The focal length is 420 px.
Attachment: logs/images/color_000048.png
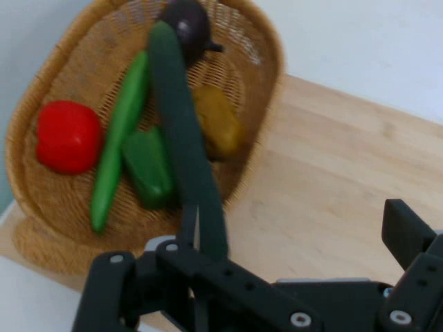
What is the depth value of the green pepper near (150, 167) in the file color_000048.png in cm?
43.1cm
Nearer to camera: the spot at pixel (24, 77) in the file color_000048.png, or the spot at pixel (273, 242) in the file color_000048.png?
the spot at pixel (273, 242) in the file color_000048.png
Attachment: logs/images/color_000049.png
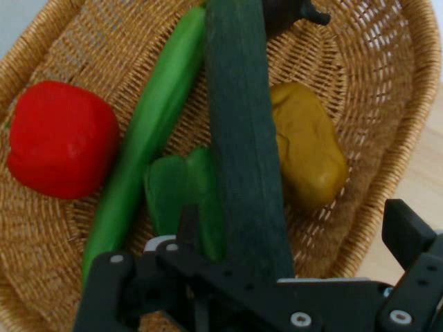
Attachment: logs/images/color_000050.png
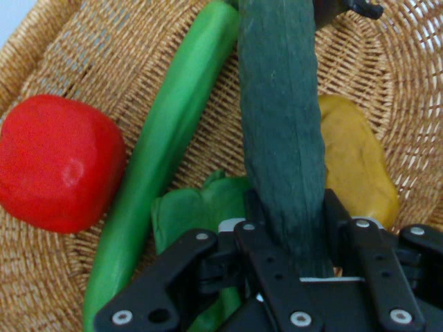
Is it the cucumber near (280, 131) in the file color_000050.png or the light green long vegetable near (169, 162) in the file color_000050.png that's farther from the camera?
the light green long vegetable
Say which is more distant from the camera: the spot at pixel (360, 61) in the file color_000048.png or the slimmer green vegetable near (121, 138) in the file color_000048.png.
the spot at pixel (360, 61) in the file color_000048.png
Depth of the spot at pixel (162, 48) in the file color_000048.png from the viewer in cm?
44.6cm
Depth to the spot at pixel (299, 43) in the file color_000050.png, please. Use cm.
17.8cm
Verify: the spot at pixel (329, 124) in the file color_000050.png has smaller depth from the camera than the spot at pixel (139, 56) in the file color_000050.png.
yep
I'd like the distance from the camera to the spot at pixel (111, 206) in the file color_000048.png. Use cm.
47.5cm
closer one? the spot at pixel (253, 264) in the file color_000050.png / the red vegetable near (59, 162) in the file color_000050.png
the spot at pixel (253, 264) in the file color_000050.png
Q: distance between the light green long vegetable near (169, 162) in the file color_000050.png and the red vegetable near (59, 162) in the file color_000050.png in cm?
6.8cm
